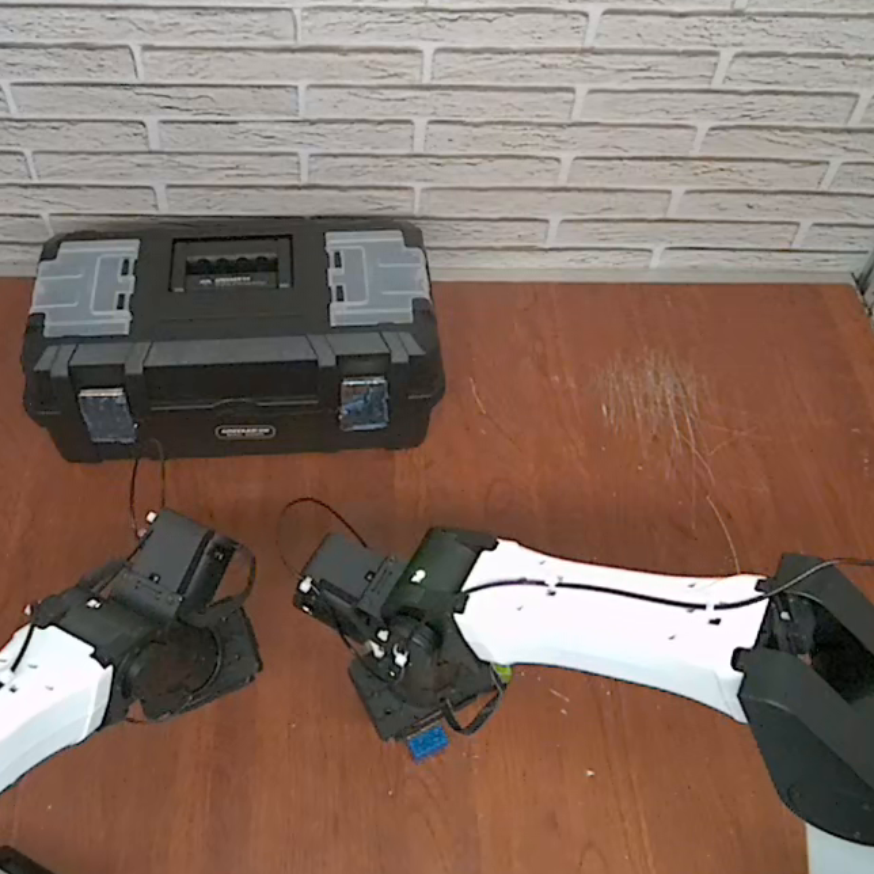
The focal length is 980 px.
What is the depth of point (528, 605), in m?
0.575
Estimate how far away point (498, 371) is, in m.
1.141
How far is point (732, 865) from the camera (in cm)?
81.5
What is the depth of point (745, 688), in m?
0.473
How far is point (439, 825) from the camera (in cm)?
82.7
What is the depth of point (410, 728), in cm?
75.7
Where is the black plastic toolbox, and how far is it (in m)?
(190, 341), 0.934 m
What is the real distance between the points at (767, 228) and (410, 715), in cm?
79.2
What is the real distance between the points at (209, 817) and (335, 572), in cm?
29.6
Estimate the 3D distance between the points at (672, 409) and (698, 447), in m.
0.054
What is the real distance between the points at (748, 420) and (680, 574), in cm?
60.1
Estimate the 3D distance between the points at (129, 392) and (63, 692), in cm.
42.0
